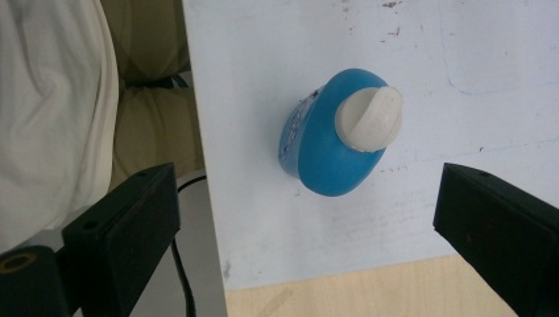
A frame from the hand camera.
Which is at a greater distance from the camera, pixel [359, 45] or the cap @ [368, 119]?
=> Farther: pixel [359, 45]
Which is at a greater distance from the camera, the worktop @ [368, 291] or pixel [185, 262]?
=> Farther: pixel [185, 262]
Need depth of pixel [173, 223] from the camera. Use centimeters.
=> Close to 9.2 cm.
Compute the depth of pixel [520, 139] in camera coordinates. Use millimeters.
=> I'd estimate 358 mm.
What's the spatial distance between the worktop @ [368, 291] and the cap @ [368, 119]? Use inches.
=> Roughly 11.5 in in a straight line.
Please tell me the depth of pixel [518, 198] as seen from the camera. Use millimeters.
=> That's 71 mm.
